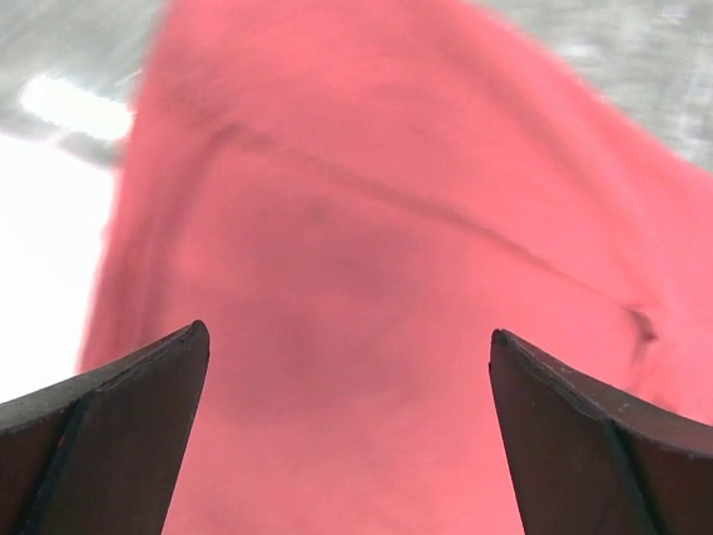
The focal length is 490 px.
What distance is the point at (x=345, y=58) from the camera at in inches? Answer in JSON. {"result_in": 10.3}
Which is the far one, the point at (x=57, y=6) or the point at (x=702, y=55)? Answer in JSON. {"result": "point at (x=702, y=55)"}
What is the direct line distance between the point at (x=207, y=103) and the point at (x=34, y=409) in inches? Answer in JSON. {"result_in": 7.7}
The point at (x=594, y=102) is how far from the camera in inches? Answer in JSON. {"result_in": 12.4}
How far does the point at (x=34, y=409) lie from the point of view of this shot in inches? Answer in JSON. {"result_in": 3.3}
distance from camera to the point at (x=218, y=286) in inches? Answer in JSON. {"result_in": 10.3}
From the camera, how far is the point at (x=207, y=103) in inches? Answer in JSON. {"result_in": 9.7}
